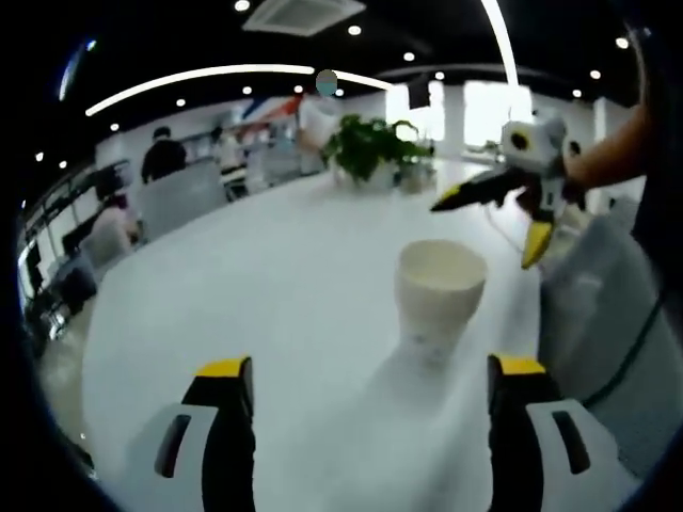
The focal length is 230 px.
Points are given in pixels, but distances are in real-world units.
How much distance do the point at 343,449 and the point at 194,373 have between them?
19.8 cm

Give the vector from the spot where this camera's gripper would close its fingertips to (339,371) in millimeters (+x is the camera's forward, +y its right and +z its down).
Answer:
(89, -22, 61)

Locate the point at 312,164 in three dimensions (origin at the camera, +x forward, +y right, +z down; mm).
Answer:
(1467, -365, -687)

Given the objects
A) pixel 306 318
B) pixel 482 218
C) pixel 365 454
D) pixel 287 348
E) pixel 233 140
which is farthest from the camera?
pixel 233 140

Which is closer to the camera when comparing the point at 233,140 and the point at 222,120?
the point at 233,140

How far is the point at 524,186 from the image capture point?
0.235m

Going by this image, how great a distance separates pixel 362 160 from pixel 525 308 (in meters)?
0.670

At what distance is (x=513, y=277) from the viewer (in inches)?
12.62

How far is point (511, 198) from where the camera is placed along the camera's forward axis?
0.736 m

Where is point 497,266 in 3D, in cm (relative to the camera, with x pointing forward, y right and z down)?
(35.3, 23.6, 0.6)

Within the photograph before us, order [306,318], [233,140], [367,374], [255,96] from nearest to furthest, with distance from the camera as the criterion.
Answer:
[367,374] < [306,318] < [233,140] < [255,96]

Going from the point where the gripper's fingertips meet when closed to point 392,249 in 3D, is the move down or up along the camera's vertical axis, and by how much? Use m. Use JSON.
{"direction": "up", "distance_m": 0.076}

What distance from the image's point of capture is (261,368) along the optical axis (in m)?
0.214

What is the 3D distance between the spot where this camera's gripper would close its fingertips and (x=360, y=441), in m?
0.102

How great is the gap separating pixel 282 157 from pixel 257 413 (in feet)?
9.397

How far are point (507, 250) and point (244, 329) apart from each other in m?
0.487

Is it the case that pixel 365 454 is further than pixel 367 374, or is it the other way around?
pixel 367 374

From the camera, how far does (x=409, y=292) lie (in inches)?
6.27

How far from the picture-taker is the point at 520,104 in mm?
3069

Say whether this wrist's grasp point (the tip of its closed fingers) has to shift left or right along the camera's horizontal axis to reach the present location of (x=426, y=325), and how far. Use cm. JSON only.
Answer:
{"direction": "right", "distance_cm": 4.9}

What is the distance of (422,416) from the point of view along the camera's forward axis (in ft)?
0.534

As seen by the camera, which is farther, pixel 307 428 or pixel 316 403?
pixel 316 403

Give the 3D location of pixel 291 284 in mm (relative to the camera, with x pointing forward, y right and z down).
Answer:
(351, -115, 35)

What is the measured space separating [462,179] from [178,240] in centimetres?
127.8

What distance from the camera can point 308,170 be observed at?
1.505 meters

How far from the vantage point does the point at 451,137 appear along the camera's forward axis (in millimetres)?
4533

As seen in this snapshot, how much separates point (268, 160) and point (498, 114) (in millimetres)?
4709
